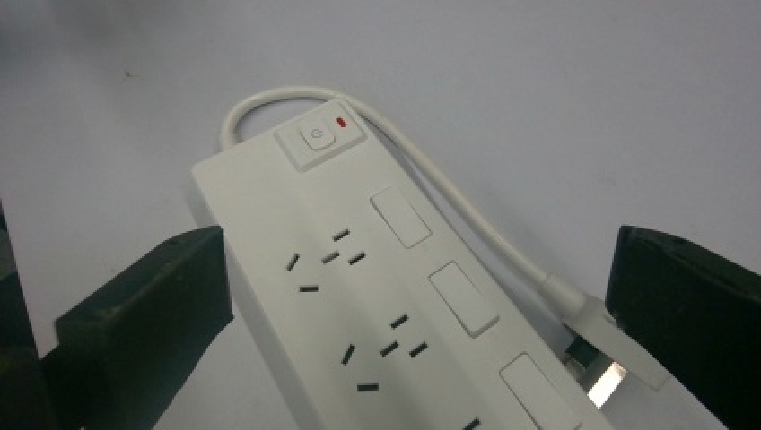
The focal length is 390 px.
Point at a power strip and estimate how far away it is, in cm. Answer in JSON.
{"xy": [402, 346], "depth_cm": 14.5}
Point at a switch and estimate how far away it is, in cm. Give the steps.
Position in the image: (476, 316)
Edge pixels: (440, 271), (486, 328)
Apparent size = √((486 - 440)² + (328 - 271)²) = 73 px
Actual size ≈ 2.8 cm
Distance from the camera = focal length × actual size / apparent size = 390 × 2.8 / 73 = 15.0 cm
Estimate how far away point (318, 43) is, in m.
0.25
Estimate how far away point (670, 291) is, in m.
0.07
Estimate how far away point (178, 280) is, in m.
0.07
